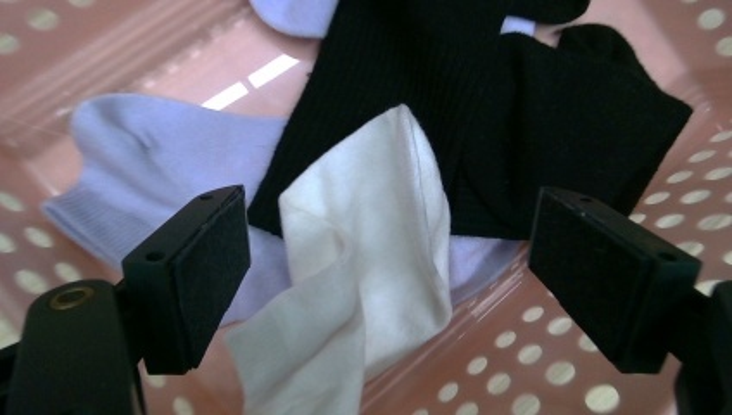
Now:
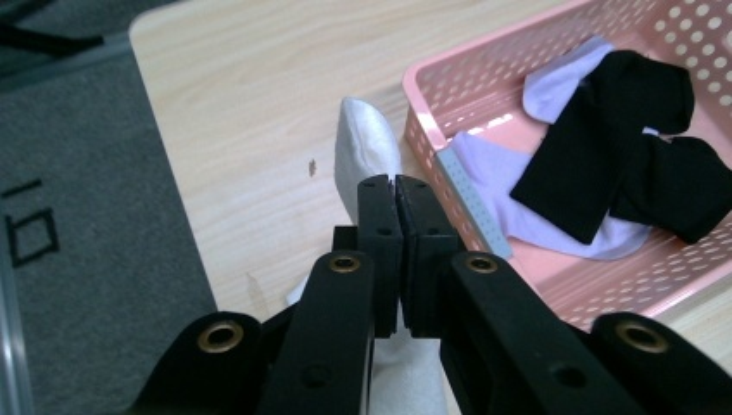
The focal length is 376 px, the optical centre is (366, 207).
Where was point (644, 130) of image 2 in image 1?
[506, 26]
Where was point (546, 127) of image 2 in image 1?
[315, 46]
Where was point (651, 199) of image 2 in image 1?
[517, 187]
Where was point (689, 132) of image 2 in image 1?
[590, 14]
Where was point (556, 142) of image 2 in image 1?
[333, 77]
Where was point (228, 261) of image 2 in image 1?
out of view
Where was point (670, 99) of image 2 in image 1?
out of view
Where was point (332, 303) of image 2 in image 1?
on the gripper
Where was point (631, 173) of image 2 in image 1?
[477, 135]
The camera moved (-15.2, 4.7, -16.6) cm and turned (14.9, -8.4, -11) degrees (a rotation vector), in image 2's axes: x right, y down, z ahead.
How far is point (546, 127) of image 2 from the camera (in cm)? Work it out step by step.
Same point in image 1: (315, 46)
Lens distortion: small
With the camera's turn undone = (315, 46) rotated by (-14.9, 8.4, 11) degrees = (392, 151)
Disparity in x = 392 - 546 = -154 px
Pixels from centre = 392 - 366 = 26 px
Depth = (focal length × move right - pixels from centre × move ahead) / disparity = (376 × (-15.2) - 26 × (-16.6)) / (-154) = (-5715.2 - (-431.6)) / (-154) = -5283.6 / (-154) = 34.3 cm
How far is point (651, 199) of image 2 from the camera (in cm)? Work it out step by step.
Same point in image 1: (517, 187)
Lens distortion: small
With the camera's turn undone = (517, 187) rotated by (-14.9, 8.4, 11) degrees = (583, 326)
Disparity in y = 326 - 199 = 127 px
Pixels from centre = 326 - 207 = 119 px
Depth = (focal length × move down - pixels from centre × move ahead) / disparity = (376 × 4.7 - 119 × (-16.6)) / 127 = (1767.2 - (-1975.4)) / 127 = 3742.6 / 127 = 29.5 cm
